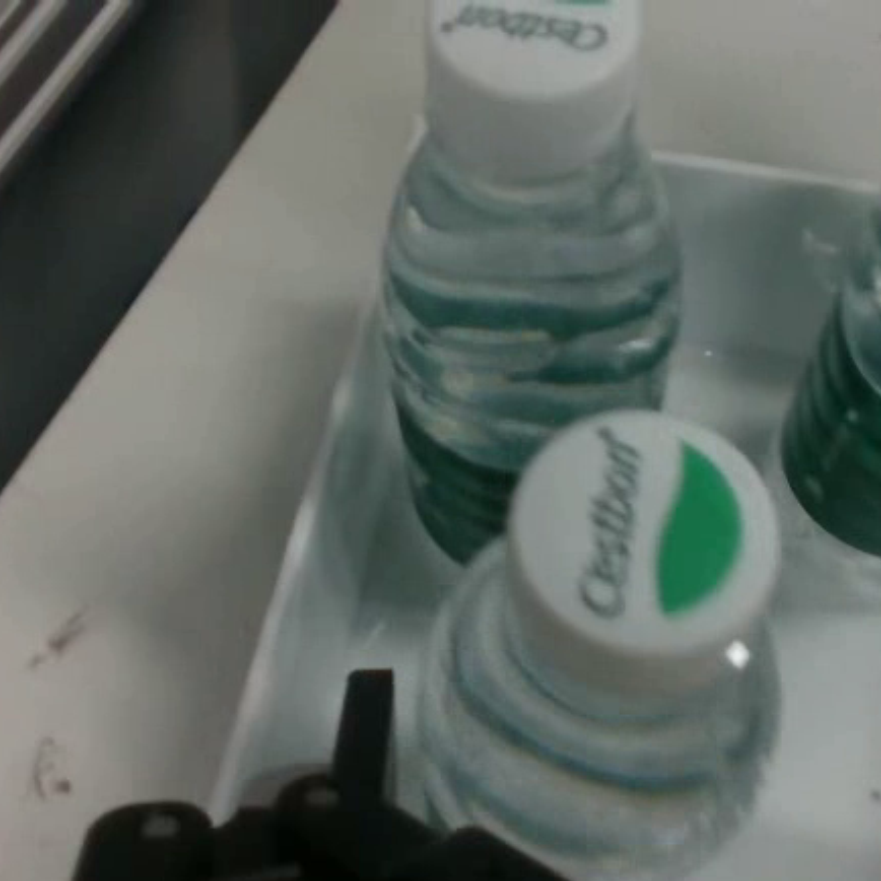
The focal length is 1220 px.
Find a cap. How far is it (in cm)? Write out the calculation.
Location: (530, 76)
Edges: (429, 91), (636, 91)
Size in pixels = 636 - 429 = 207 px
Physical size: about 3.0 cm
Distance from the camera = focal length * physical size / size in pixels = 1220 * 3.0 / 207 = 17.7 cm
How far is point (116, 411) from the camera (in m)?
0.369
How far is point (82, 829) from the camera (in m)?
0.317
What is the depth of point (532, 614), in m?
0.147
